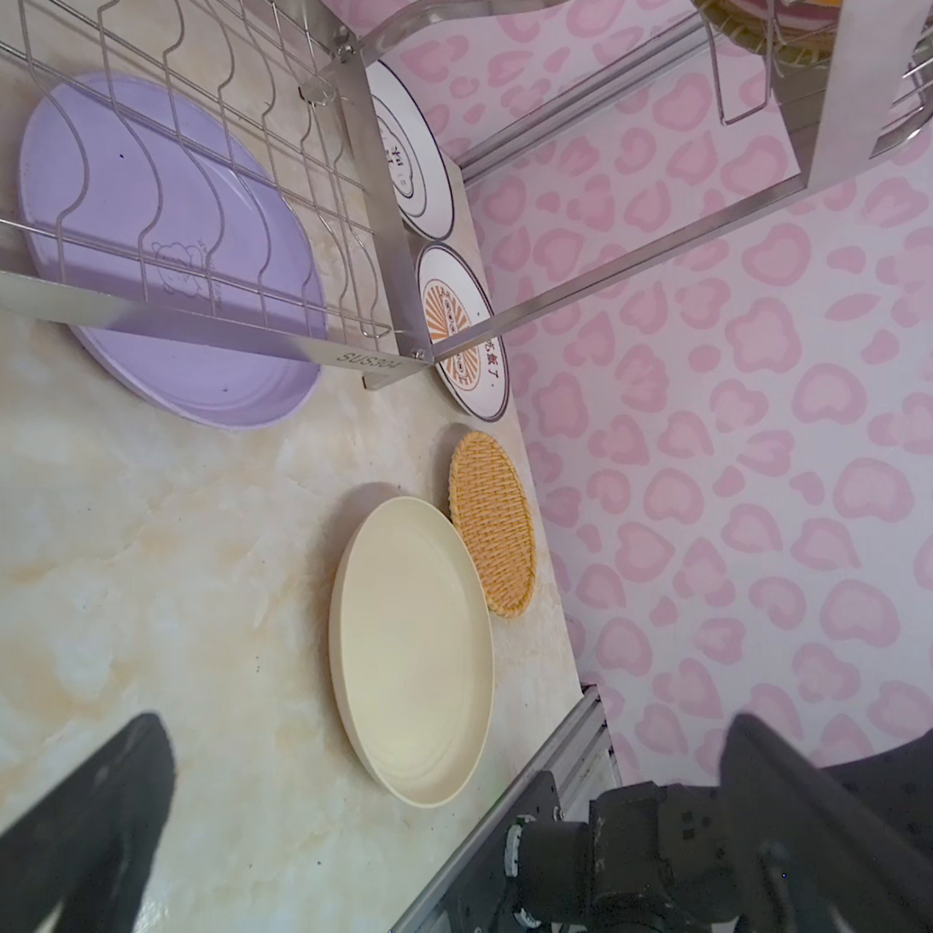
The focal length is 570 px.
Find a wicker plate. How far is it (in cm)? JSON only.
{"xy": [487, 493], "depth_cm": 61.1}
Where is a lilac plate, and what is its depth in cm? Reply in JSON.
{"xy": [202, 380], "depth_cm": 33.3}
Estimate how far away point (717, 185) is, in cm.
73.6
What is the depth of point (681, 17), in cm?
73.1
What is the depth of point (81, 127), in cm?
30.2
